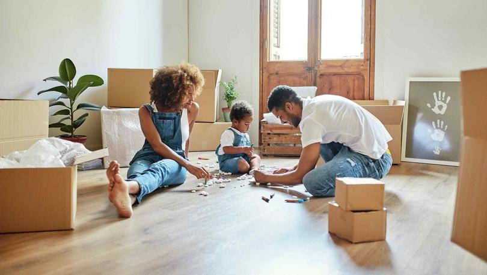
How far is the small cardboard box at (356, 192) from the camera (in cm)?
184.6
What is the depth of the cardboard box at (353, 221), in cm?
185.4
